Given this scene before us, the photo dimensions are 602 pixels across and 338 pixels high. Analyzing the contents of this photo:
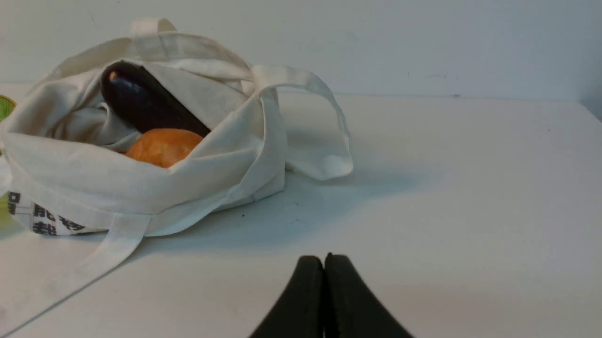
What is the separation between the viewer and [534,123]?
1.640ft

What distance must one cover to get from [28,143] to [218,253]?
0.147 metres

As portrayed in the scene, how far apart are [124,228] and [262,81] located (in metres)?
0.144

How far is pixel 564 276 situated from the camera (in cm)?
30.9

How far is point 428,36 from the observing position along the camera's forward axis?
1.671 ft

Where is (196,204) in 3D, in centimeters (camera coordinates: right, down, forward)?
(-7.6, 2.3, 30.8)

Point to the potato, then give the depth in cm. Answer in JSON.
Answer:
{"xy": [162, 146], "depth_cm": 30.8}

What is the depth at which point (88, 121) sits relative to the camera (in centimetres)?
36.3

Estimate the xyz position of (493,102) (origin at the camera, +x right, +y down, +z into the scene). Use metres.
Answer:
(0.243, -0.089, 0.541)

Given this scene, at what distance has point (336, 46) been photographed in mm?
522

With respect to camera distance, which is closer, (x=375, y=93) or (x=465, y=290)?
(x=465, y=290)

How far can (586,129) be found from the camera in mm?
492

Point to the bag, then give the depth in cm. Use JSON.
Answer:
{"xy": [118, 188], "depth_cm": 28.0}

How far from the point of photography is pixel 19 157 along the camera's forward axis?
0.286 m

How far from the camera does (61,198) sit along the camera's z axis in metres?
0.296

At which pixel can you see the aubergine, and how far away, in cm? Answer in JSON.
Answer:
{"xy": [140, 100], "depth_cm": 34.1}

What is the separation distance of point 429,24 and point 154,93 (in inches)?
12.96

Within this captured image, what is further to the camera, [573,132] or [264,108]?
[573,132]

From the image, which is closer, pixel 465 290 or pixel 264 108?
pixel 465 290

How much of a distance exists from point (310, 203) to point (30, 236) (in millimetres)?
220
